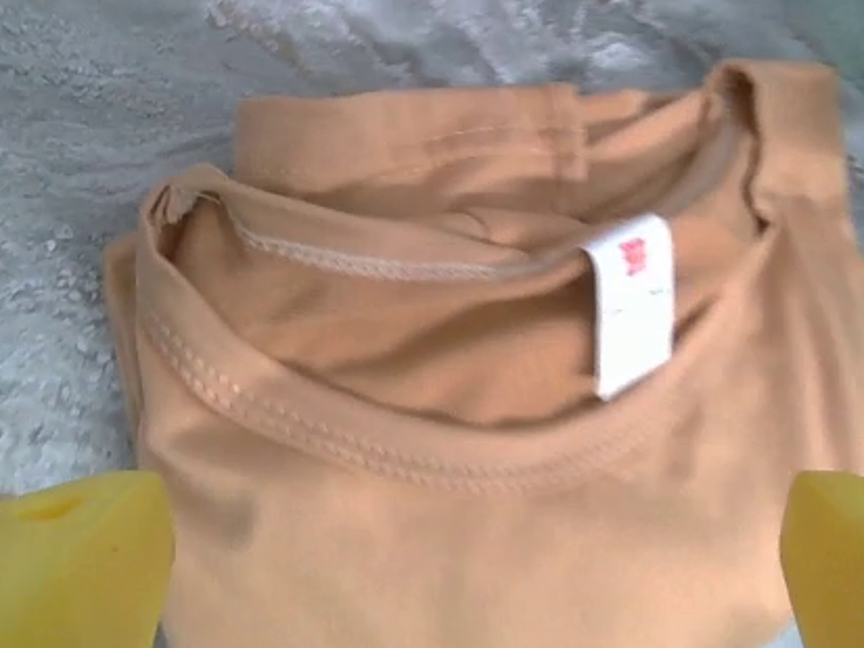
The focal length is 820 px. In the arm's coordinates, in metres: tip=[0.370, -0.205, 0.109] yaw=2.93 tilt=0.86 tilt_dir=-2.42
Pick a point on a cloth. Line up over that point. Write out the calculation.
Cloth: at (423, 523)
Where the gripper would land: (261, 469)
Offset right in the image ≈ 0.031 m
Offset up in the image ≈ -0.012 m
Image right, in the arm's axes = (cos(yaw), sin(yaw)) = (cos(2.93), sin(2.93)) = (-0.978, 0.210)
Image up, in the arm's axes = (-sin(yaw), cos(yaw)) = (-0.210, -0.978)
Move = offset right * image right + offset up * image up = 0.031 * (-0.978, 0.210) + (-0.012) * (-0.210, -0.978) = (-0.028, 0.018) m
New position = tip + move = (0.370, -0.205) + (-0.028, 0.018) = (0.342, -0.187) m
Length of the move = sqrt((-0.028)^2 + 0.018^2) = 0.033 m
Lined up before the move (within 0.02 m)? 0.033 >= 0.02, so no
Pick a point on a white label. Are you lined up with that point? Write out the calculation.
White label: at (632, 256)
Where the gripper would land: (261, 469)
Offset right in the image ≈ 0.072 m
Offset up in the image ≈ 0.042 m
Image right, in the arm's axes = (cos(yaw), sin(yaw)) = (cos(2.93), sin(2.93)) = (-0.978, 0.210)
Image up, in the arm's axes = (-sin(yaw), cos(yaw)) = (-0.210, -0.978)
Move = offset right * image right + offset up * image up = 0.072 * (-0.978, 0.210) + 0.042 * (-0.210, -0.978) = (-0.079, -0.026) m
New position = tip + move = (0.370, -0.205) + (-0.079, -0.026) = (0.291, -0.231) m
Length of the move = sqrt((-0.079)^2 + (-0.026)^2) = 0.083 m
Lined up (within 0.02 m)? 0.083 >= 0.02, so no
